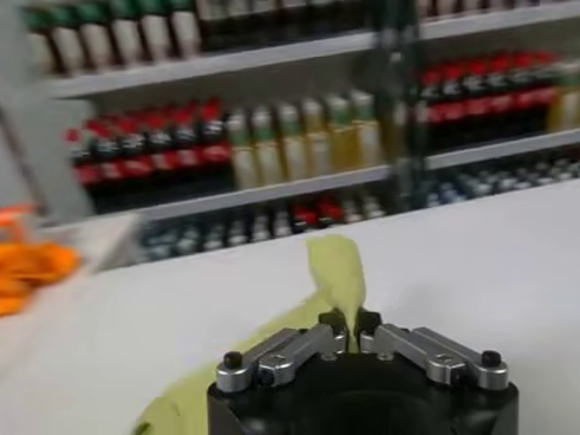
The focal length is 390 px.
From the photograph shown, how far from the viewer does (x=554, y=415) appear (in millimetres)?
273

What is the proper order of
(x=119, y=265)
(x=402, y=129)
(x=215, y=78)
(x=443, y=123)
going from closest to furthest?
(x=119, y=265) → (x=402, y=129) → (x=443, y=123) → (x=215, y=78)

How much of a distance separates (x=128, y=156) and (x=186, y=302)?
0.70 metres

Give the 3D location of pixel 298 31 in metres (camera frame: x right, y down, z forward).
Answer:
(0.024, -0.488, 1.030)

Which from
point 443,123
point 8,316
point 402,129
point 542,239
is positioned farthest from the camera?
point 443,123

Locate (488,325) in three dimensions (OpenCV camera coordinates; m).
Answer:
(0.198, 0.108, 0.370)

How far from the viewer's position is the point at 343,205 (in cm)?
128.6

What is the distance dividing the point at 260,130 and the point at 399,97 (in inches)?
15.08

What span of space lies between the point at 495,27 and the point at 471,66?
0.11m

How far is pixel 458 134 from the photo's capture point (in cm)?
111.9

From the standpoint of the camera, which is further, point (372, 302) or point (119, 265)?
point (119, 265)

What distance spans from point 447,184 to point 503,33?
1.881 feet

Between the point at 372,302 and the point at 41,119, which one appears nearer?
the point at 372,302

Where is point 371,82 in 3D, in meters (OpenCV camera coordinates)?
(0.236, -0.389, 1.109)

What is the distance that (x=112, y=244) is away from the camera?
0.76 m

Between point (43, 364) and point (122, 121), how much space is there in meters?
0.86

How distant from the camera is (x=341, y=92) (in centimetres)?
130.7

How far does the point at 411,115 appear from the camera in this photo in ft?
3.19

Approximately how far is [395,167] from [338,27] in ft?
1.31

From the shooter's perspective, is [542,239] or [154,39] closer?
[542,239]

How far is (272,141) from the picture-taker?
43.34 inches

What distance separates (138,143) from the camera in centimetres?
107.8

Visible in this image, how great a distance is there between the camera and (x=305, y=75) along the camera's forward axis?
1.31 metres
